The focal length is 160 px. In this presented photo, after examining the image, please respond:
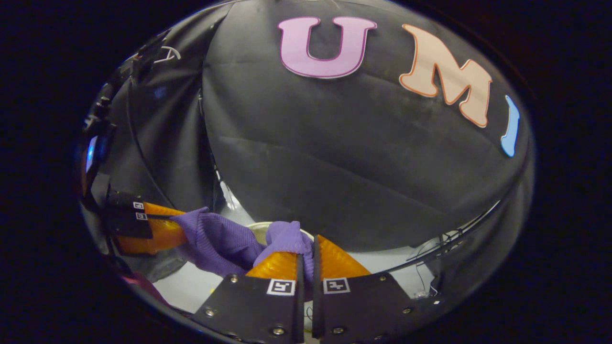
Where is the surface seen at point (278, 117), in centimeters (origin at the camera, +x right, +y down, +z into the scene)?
(-9.2, -21.4, 45.3)

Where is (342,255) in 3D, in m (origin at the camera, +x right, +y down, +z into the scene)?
(0.029, 0.073, 0.106)

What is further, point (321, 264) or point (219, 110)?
point (219, 110)

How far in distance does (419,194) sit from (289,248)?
503 millimetres

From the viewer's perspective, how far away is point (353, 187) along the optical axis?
508mm

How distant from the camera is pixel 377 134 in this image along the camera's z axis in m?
0.379

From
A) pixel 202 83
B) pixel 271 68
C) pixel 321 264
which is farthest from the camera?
pixel 202 83

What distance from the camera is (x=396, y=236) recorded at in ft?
1.846

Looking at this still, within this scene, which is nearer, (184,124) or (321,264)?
(321,264)

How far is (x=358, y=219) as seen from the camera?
584 mm

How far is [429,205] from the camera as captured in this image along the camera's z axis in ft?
1.373

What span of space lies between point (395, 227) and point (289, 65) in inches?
30.65

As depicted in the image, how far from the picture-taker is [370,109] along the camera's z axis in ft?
1.131

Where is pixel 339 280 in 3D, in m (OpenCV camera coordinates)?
(0.019, 0.069, 0.068)

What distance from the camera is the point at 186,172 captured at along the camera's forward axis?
584mm

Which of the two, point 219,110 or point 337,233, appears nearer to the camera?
point 219,110

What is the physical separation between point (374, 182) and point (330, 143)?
204 millimetres

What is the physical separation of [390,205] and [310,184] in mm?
315

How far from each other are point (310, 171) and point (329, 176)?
0.224 ft

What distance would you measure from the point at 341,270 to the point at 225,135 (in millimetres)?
679

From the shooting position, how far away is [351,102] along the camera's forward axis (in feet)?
1.159

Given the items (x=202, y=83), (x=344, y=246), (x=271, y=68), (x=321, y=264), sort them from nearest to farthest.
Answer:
(x=321, y=264) < (x=271, y=68) < (x=202, y=83) < (x=344, y=246)

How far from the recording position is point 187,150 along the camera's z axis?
0.545 metres
